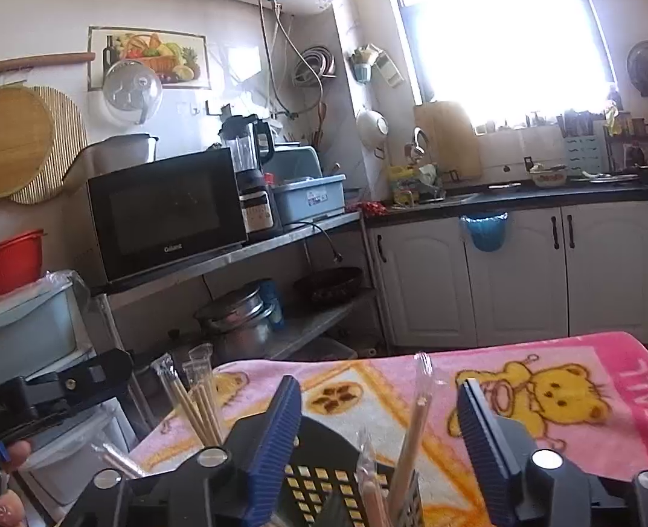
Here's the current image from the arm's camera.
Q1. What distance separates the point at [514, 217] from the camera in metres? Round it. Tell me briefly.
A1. Estimated at 1.3 metres.

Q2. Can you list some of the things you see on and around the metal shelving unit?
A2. I can see a black microwave, a blender, a blue plastic bin, a metal pot and a dark pan.

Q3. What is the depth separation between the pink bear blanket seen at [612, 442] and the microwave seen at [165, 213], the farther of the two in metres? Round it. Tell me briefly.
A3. That's about 0.6 metres.

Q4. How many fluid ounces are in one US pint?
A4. 16 fluid ounces

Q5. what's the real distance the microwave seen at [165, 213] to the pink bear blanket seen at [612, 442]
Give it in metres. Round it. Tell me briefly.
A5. I get 1.0 metres.

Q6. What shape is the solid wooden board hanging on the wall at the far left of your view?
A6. Round

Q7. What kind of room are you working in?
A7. I'm in a kitchen with white cabinets, a dark countertop and a metal shelf.

